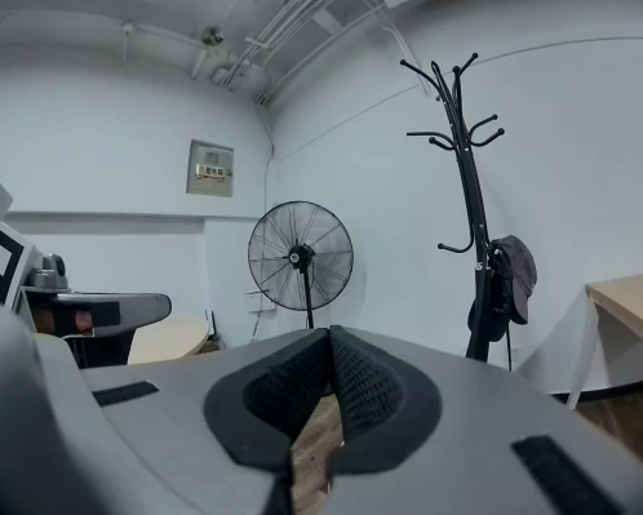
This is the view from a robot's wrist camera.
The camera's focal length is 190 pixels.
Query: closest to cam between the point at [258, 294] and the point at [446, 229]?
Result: The point at [446, 229].
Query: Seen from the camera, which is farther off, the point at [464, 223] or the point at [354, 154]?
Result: The point at [354, 154].
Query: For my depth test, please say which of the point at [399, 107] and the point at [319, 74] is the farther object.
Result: The point at [319, 74].
